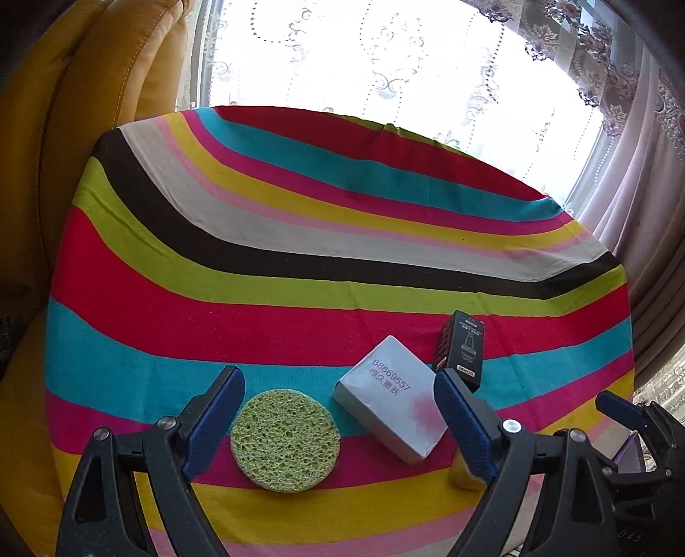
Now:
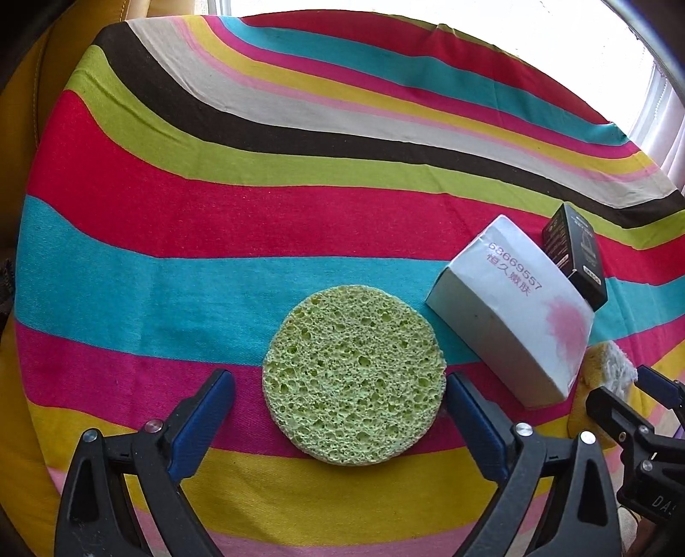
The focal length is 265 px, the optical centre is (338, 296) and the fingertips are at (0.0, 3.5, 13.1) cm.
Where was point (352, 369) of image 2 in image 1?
[282, 438]
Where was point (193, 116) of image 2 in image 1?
[174, 230]
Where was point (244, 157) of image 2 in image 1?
[210, 275]
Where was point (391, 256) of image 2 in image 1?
[310, 364]
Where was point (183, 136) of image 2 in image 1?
[166, 250]
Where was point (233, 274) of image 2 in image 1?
[205, 372]
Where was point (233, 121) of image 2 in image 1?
[202, 236]
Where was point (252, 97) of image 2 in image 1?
[217, 210]
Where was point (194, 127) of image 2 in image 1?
[175, 242]
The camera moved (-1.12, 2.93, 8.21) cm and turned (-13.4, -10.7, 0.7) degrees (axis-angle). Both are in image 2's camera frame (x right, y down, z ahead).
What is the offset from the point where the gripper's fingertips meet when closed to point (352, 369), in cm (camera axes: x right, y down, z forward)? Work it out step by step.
Match in image 1: (282, 438)
Lens distortion: too large to triangulate
Depth ≈ 10.4 cm
Right of the camera = (x - centre x) * depth / focal length = (352 - 338) * 10.4 / 265 = 0.5 cm
Down from the camera = (y - centre y) * depth / focal length = (369 - 296) * 10.4 / 265 = 2.9 cm
From the fingertips = (right, down, depth) - fingertips = (0.5, 2.9, 10.4) - (0.0, 3.5, 13.1) = (0.5, -0.6, -2.7) cm
Would the fingertips close on that exact spot? maybe
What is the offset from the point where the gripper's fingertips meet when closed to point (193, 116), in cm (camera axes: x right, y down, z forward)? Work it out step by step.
Match in image 1: (174, 230)
Lens distortion: too large to triangulate
Depth ≈ 16.0 cm
Right of the camera ≈ -12.3 cm
Down from the camera ≈ -15.3 cm
From the fingertips = (right, down, depth) - fingertips = (-12.3, -15.3, 16.0) - (0.0, 3.5, 13.1) = (-12.3, -18.8, 2.9) cm
Would the fingertips close on that exact spot? no
